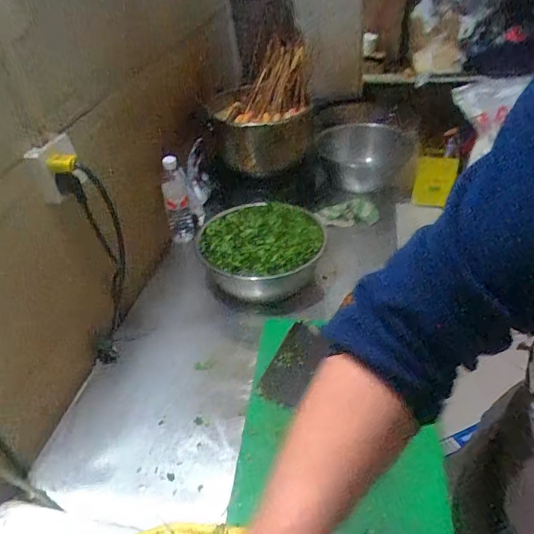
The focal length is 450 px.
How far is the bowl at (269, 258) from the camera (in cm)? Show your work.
Endpoints: (196, 244), (326, 244)
True span: about 31.0 cm
Apparent span = 326 - 196 = 130 px
Depth = focal length * true span / apparent span = 450 * 31.0 / 130 = 107.3 cm
